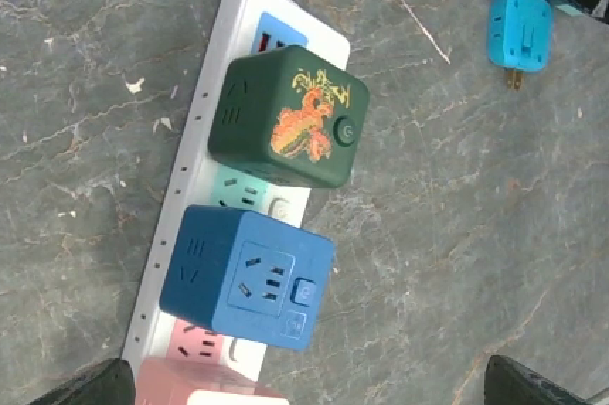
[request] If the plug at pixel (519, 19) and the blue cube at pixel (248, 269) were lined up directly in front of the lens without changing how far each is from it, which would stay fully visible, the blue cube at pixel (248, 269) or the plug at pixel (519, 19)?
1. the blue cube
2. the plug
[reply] 1
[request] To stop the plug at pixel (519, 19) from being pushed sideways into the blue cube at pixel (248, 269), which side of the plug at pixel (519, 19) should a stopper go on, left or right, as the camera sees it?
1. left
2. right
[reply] 1
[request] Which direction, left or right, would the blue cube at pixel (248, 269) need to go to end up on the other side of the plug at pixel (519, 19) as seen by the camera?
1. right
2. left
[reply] 1
